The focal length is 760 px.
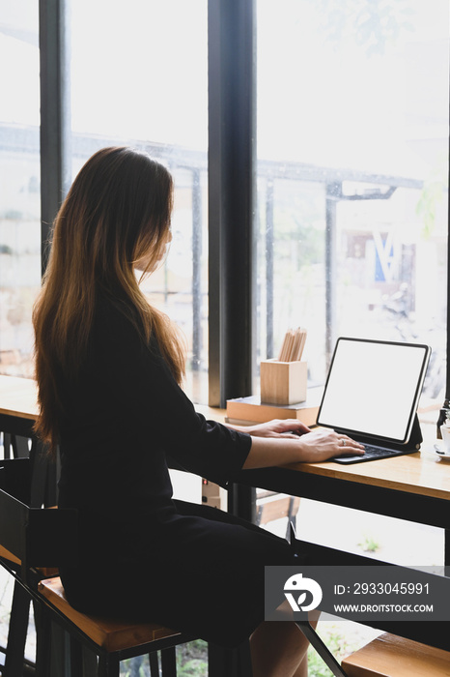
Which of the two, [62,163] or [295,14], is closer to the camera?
[295,14]

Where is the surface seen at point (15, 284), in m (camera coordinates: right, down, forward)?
(-0.99, -0.25, 3.61)

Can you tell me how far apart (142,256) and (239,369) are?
3.46ft

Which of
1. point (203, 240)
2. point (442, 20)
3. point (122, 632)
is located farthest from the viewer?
point (203, 240)

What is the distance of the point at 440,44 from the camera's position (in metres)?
2.11

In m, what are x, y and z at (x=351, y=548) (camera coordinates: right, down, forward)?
(0.38, 0.63, 2.29)

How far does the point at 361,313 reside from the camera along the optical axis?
7.66 feet

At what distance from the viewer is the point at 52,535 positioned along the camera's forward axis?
150 centimetres

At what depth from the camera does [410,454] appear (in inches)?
74.6

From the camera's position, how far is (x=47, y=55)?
10.8ft

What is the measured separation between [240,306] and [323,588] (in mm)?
1082

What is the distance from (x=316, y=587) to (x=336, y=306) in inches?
36.8

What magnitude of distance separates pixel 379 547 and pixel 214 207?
48.1 inches

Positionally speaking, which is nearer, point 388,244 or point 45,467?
point 388,244

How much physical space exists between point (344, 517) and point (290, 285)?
0.76 meters

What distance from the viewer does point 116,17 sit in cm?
309

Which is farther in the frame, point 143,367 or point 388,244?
point 388,244

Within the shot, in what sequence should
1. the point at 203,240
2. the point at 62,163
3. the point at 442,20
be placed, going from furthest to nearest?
the point at 62,163
the point at 203,240
the point at 442,20

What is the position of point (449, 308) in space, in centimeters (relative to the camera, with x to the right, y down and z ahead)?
(61, -8, 209)

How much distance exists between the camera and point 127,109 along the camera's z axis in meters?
3.03

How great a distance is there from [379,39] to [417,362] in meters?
0.98

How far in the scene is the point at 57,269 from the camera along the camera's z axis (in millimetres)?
1669

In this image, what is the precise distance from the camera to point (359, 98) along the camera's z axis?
2314 mm
